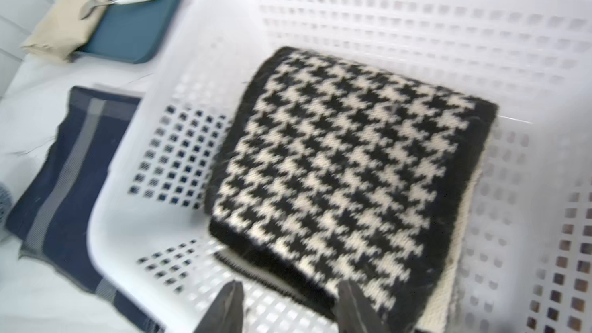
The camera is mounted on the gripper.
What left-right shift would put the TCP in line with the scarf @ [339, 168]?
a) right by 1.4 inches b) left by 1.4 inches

a) right by 1.4 inches

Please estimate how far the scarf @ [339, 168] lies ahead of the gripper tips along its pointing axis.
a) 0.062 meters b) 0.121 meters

b) 0.121 meters

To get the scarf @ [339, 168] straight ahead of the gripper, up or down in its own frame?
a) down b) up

a) down

